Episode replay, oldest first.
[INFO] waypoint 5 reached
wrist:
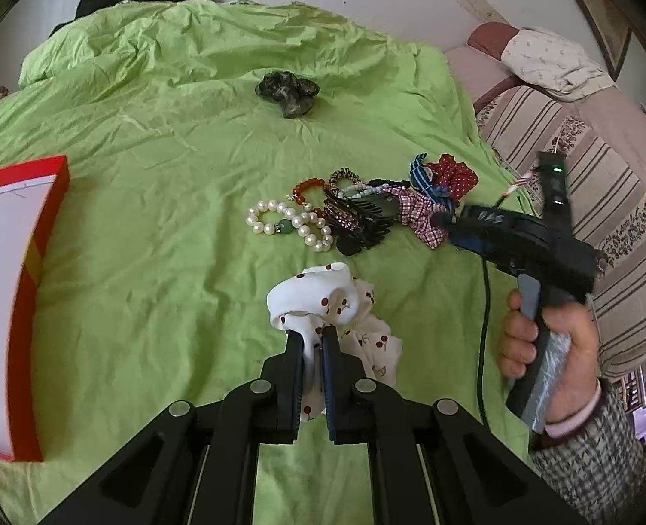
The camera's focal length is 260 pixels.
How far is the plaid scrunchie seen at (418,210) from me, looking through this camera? 10.8 inches
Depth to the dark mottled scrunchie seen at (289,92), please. 13.2 inches
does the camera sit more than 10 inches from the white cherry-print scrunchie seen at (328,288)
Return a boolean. false
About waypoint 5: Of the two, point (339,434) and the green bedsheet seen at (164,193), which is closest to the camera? point (339,434)
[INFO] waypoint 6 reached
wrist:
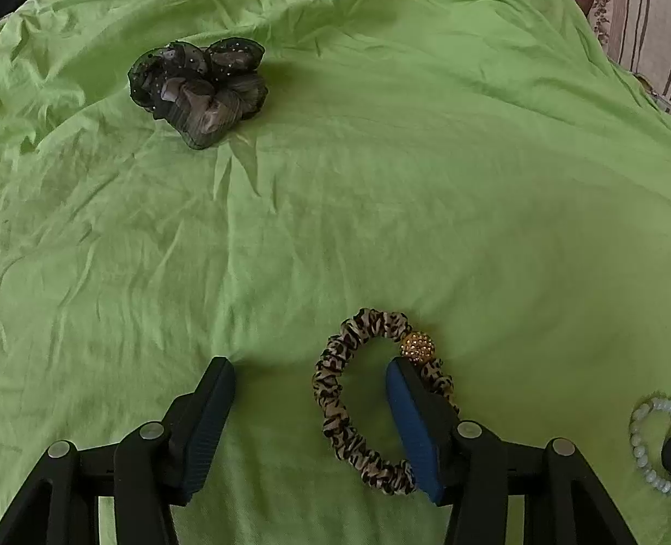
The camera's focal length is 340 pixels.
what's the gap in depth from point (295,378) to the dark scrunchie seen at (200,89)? 2.5 inches
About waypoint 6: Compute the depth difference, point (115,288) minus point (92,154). -2.4 inches
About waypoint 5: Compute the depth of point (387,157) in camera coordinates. 14.9 inches
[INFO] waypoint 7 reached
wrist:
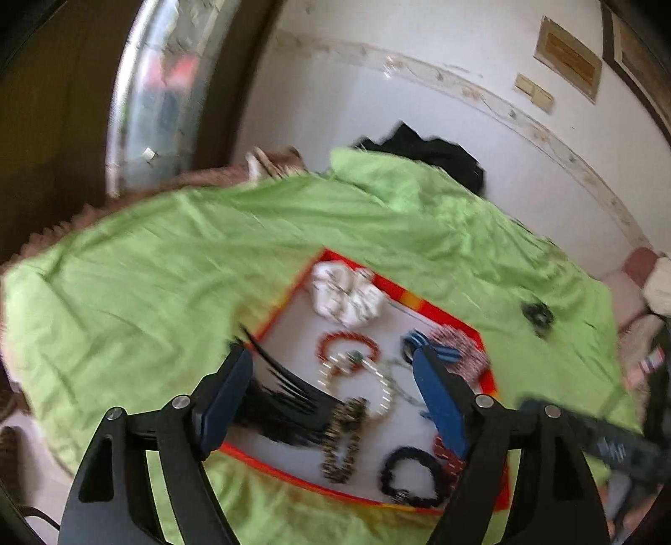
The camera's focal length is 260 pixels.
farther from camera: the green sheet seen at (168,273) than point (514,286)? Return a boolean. false
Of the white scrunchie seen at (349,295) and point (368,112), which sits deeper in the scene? point (368,112)
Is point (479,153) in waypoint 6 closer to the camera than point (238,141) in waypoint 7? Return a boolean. true
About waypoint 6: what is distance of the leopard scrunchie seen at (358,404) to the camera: 4.2 inches
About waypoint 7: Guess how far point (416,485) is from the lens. 6.0 inches
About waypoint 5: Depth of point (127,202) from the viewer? 7.0 inches
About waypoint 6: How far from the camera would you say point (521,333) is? 4.8 inches
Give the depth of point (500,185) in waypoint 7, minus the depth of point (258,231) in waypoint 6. 24.3 inches
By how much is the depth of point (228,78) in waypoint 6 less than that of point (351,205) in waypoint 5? 2.2 inches
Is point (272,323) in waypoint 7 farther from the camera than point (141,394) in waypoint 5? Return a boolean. true
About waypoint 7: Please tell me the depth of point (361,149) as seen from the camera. 28.5 inches
